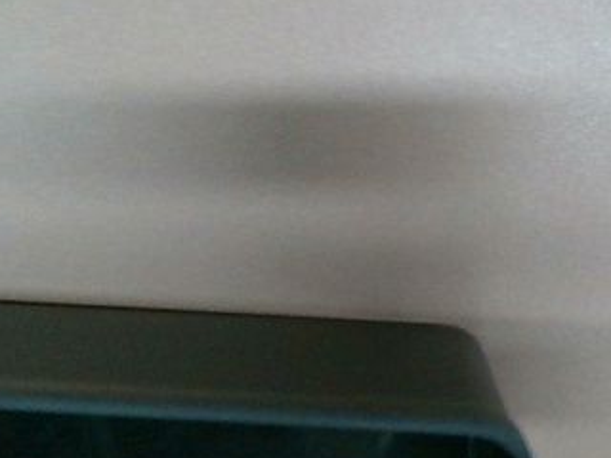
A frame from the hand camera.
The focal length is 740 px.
> How far away does the spot at (x=216, y=136) sit from the point where this was shot?
26.7 cm
> hey which is further back, the spot at (x=447, y=33) or the spot at (x=273, y=371)
the spot at (x=447, y=33)
> How much distance separates the camera from the spot at (x=243, y=413)?
17.1 cm
> How far back from the lens is the spot at (x=163, y=126)?
27.1 cm
> Give the depth of the spot at (x=512, y=348) relative to the camera.
25.8 cm
